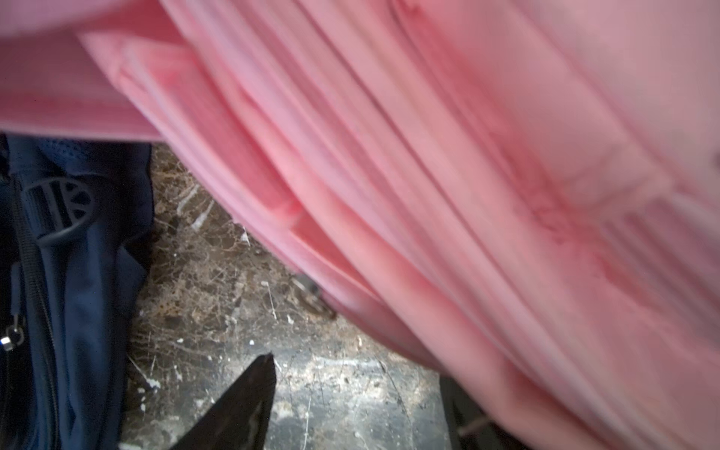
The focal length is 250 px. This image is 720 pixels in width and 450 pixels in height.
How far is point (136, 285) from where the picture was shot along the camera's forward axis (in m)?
0.17

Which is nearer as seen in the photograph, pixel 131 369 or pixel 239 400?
pixel 239 400

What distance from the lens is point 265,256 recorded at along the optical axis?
0.552 feet

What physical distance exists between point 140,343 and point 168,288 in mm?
41

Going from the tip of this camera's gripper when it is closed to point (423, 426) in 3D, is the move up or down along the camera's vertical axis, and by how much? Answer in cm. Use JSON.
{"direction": "down", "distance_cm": 6.2}

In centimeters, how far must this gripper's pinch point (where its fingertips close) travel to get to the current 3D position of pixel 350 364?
7.0

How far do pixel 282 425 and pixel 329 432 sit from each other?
3.0 cm

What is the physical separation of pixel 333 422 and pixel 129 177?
0.20m

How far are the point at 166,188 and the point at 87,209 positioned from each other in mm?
42

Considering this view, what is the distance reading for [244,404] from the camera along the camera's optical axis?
7.1 centimetres

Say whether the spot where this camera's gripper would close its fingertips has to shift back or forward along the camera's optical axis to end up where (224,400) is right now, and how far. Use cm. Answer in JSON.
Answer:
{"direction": "back", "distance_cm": 2.5}

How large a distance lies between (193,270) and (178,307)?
26 mm

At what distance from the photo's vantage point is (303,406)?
6.32 inches

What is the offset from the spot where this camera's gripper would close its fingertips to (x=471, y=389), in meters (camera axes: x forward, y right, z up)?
(-0.034, 0.027, 0.013)

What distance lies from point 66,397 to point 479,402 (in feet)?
0.72

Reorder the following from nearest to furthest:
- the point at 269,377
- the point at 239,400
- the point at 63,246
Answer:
the point at 239,400 < the point at 269,377 < the point at 63,246

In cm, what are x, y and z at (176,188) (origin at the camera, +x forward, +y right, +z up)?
(17.8, -12.7, 2.4)

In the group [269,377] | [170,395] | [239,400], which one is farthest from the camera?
[170,395]

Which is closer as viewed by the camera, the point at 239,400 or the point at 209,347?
the point at 239,400

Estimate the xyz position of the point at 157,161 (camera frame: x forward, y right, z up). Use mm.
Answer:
(180, -143, 42)

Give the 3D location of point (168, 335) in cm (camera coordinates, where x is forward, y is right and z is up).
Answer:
(17.3, -13.0, -7.1)

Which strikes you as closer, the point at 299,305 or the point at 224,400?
the point at 224,400

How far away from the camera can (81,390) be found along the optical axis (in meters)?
0.14

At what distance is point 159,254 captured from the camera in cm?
17.7

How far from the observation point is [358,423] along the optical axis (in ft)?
0.51

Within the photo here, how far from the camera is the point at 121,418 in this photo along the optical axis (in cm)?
17.2

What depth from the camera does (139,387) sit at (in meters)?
0.17
